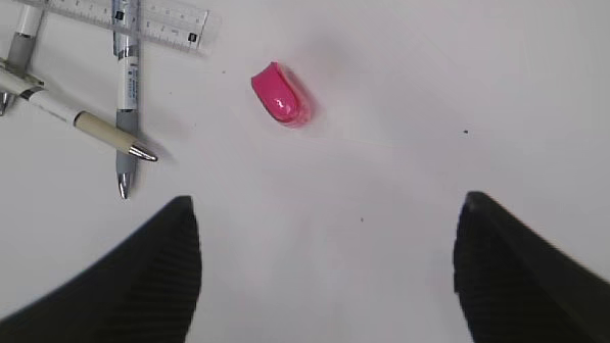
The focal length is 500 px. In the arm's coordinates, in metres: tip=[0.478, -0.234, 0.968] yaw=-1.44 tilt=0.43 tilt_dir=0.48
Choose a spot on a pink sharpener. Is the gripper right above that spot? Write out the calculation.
Pink sharpener: at (278, 94)
Where the gripper would land: (365, 138)
Gap right in the image ≈ -0.046 m
Gap up in the image ≈ 0.027 m
Image right, in the arm's axes = (cos(yaw), sin(yaw)) = (cos(-1.44), sin(-1.44)) = (0.130, -0.991)
Image up, in the arm's axes = (-sin(yaw), cos(yaw)) = (0.991, 0.130)
Move = gap right * image right + gap up * image up = -0.046 * (0.130, -0.991) + 0.027 * (0.991, 0.130) = (0.021, 0.049) m
Goal = tip + move = (0.478, -0.234) + (0.021, 0.049) = (0.499, -0.185) m
Distance to move = sqrt(0.021^2 + 0.049^2) = 0.053 m
Lined up (within 0.02 m)? 0.053 >= 0.02, so no
